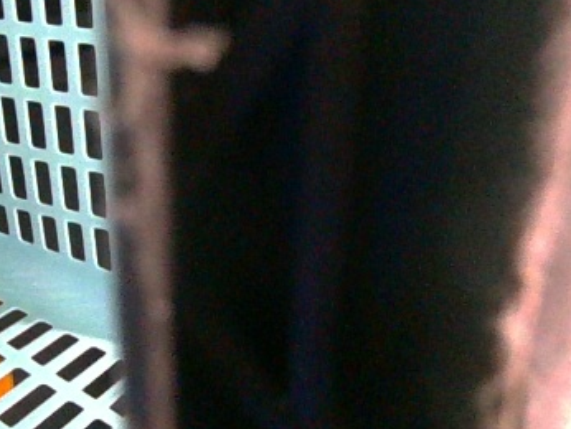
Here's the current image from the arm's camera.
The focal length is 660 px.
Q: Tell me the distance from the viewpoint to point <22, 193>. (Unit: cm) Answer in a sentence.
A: The camera is separated from point <22, 193> by 30.6cm.
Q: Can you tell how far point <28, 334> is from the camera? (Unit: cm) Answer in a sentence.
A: Relative to the camera, point <28, 334> sits at a depth of 28.9cm.
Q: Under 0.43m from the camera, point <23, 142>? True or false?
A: True
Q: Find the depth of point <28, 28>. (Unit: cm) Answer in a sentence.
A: The z-distance from the camera to point <28, 28> is 27.4cm.
